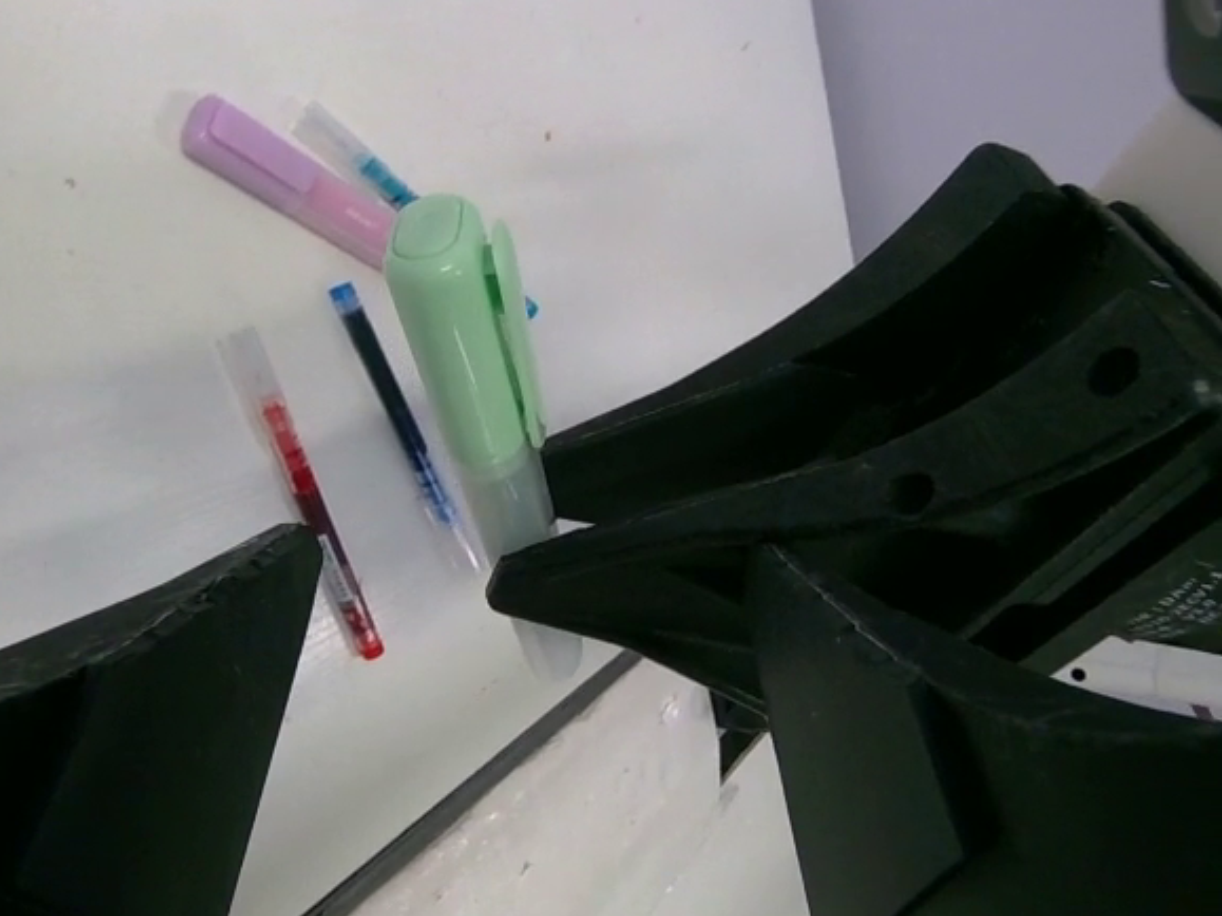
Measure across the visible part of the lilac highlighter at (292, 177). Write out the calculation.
True size ≈ 2.3 cm
Edges: (273, 208), (306, 156)
Size in the image = √((306 - 273)² + (208 - 156)²) = 62 px
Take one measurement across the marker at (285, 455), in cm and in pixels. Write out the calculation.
True size ≈ 14.0 cm
Edges: (234, 332), (370, 660)
Size in the image = √((370 - 234)² + (660 - 332)²) = 355 px
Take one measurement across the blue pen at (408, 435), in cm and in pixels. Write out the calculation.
True size ≈ 12.3 cm
Edges: (338, 284), (456, 539)
Size in the image = √((456 - 338)² + (539 - 284)²) = 281 px
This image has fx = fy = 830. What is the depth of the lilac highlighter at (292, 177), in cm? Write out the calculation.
Depth = focal length · true size / size in the image = 830 · 2.3 / 62 = 30.8 cm
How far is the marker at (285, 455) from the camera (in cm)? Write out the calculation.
Depth = focal length · true size / size in the image = 830 · 14.0 / 355 = 32.7 cm
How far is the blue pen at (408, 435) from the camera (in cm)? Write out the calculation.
Depth = focal length · true size / size in the image = 830 · 12.3 / 281 = 36.3 cm
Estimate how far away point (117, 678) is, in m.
0.09
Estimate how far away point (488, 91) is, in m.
0.40
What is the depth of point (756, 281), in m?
0.59
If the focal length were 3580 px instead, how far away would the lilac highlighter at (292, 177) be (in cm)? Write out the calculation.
Depth = focal length · true size / size in the image = 3580 · 2.3 / 62 = 132.8 cm
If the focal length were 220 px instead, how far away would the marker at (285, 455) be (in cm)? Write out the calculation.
Depth = focal length · true size / size in the image = 220 · 14.0 / 355 = 8.7 cm
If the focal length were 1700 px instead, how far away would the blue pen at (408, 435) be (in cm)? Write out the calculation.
Depth = focal length · true size / size in the image = 1700 · 12.3 / 281 = 74.4 cm
